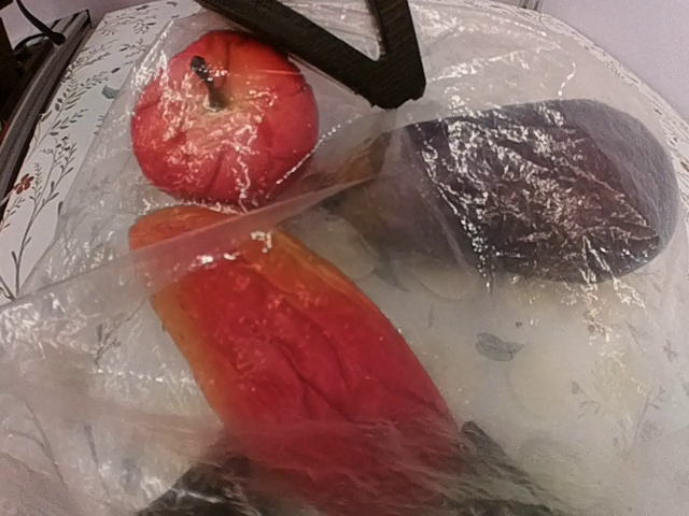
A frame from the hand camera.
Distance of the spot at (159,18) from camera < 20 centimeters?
no

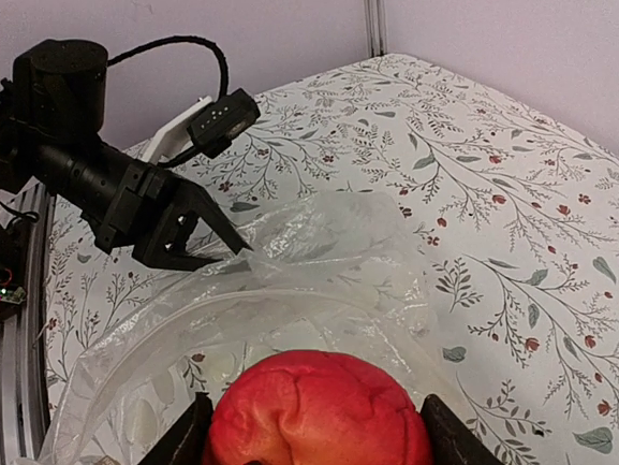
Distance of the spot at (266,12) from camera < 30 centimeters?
no

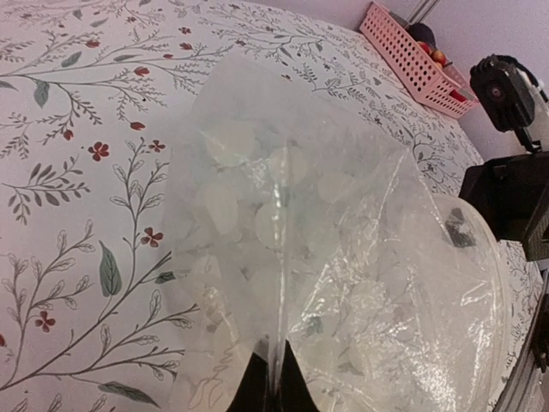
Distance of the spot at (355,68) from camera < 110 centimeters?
yes

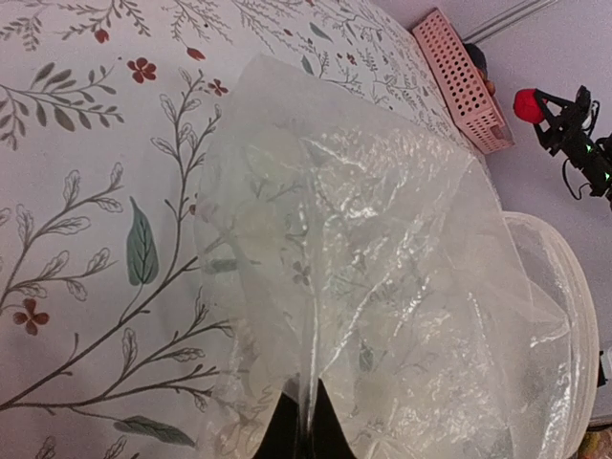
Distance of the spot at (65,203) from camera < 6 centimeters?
no

